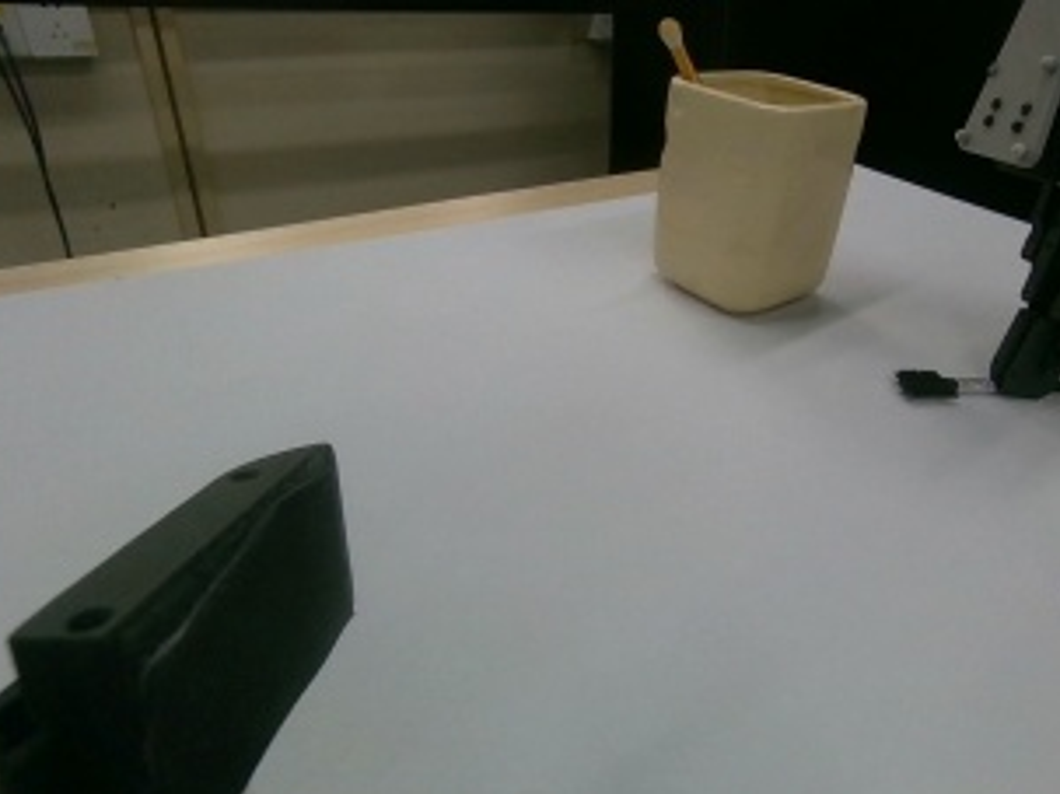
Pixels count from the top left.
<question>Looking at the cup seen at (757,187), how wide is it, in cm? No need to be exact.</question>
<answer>10 cm</answer>
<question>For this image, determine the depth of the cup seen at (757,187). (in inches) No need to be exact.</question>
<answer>15 in</answer>
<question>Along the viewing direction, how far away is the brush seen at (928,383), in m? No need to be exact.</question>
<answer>0.37 m</answer>
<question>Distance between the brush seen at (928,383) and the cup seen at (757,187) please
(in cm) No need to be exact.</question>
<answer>13 cm</answer>
